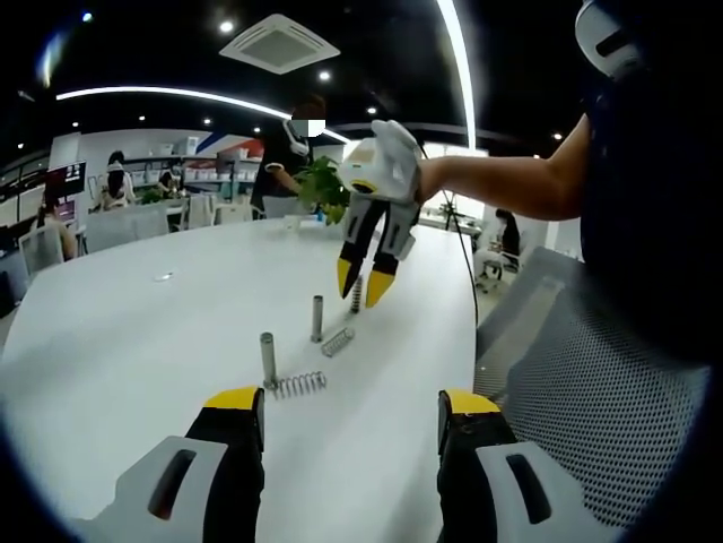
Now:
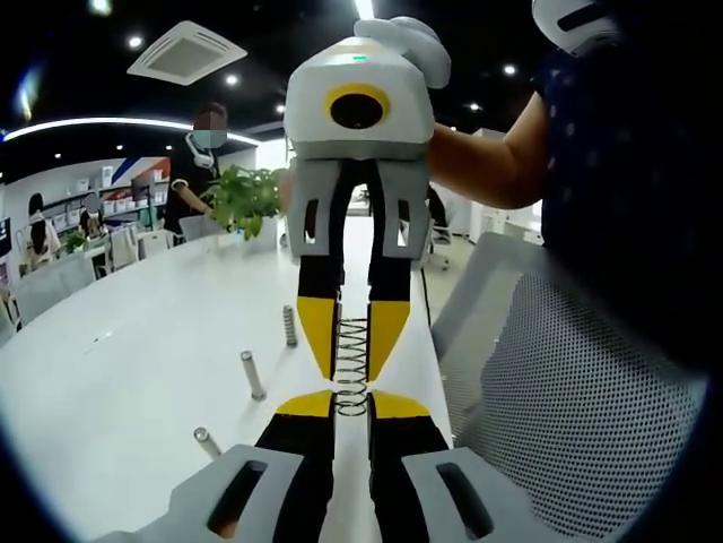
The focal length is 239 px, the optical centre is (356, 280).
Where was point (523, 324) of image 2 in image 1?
[555, 328]
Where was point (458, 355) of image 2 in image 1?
[497, 352]
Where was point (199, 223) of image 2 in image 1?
[283, 204]
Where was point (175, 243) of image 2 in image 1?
[254, 218]
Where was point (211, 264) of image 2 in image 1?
[290, 239]
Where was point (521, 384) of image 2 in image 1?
[542, 378]
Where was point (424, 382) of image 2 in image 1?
[460, 366]
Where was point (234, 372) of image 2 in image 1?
[298, 320]
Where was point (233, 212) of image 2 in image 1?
[319, 198]
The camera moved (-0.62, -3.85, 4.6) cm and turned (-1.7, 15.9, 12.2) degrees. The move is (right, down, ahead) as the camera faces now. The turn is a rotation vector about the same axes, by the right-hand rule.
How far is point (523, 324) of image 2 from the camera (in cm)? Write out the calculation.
In image 1: (555, 328)
Lens distortion: too large to triangulate
Depth by eye ~ 19.2 cm
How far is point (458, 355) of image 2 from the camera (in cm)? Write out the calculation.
In image 1: (497, 352)
Lens distortion: too large to triangulate
Depth by eye ~ 27.7 cm
